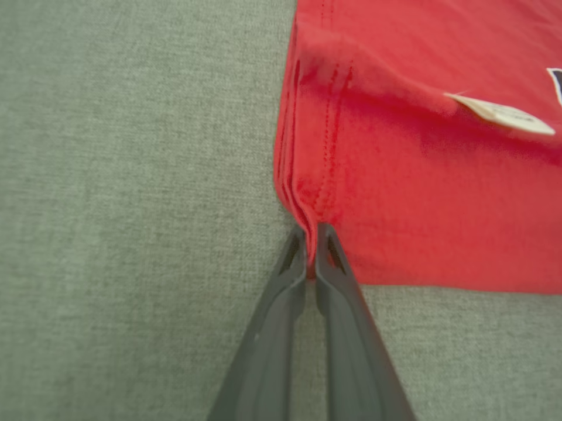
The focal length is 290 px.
Pixel (53, 123) is at a depth of one hundred three millimetres.
The estimated distance from pixel (463, 164) to the garment at (461, 205) is nineteen millimetres.
The depth of the garment at (461, 205) is one hundred six millimetres.
From pixel (497, 202) to pixel (283, 100) it is ninety-six millimetres.
